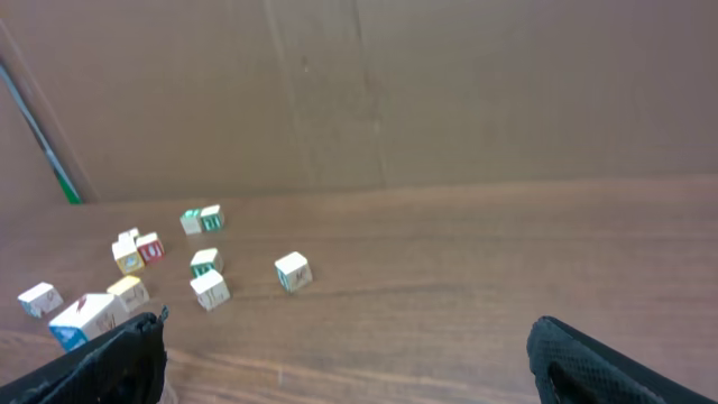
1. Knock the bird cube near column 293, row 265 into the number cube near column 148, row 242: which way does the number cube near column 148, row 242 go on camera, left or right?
left
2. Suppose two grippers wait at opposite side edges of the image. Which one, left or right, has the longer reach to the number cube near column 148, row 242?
right
